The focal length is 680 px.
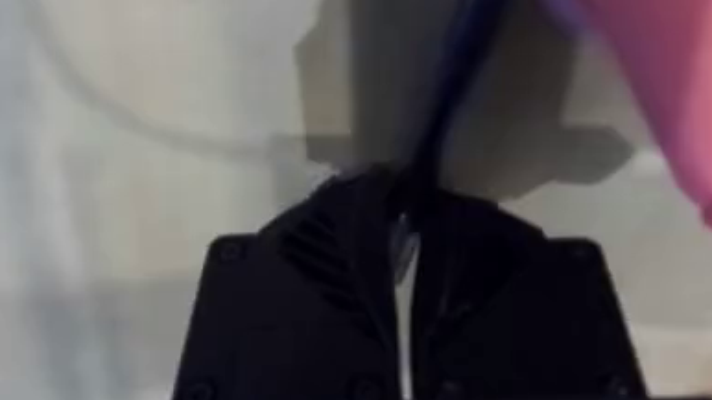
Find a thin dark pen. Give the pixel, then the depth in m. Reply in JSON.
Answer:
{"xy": [462, 37], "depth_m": 0.168}

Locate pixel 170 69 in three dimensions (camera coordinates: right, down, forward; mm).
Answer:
(-52, -37, 191)

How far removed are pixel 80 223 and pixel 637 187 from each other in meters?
0.18

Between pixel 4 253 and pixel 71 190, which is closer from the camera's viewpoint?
pixel 71 190

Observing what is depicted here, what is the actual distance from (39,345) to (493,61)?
219 mm

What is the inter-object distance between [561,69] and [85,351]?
219 mm

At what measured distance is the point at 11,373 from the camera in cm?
30.2

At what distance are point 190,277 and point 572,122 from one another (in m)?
0.14

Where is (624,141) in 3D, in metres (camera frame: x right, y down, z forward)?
(0.076, -0.017, 0.185)

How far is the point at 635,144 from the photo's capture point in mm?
186

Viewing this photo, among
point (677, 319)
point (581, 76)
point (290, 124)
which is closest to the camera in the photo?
point (581, 76)

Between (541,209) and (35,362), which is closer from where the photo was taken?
(541,209)

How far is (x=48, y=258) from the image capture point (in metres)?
0.25

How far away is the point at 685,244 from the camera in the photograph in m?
0.21

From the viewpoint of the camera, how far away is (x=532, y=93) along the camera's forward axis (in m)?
0.18

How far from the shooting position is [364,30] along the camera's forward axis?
0.17m

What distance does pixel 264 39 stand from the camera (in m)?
0.18

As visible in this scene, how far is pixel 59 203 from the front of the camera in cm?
23.2
